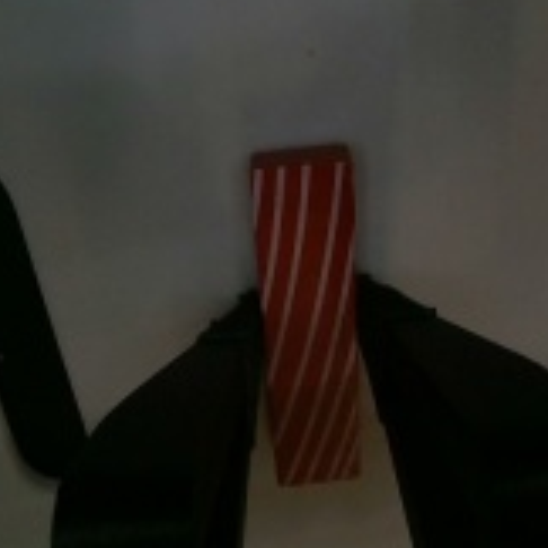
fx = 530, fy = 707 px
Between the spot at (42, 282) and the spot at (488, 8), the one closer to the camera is the spot at (488, 8).
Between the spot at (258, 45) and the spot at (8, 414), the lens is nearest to the spot at (258, 45).
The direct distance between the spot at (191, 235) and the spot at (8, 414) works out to 2.7 inches.
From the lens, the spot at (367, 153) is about 4.8 inches away.
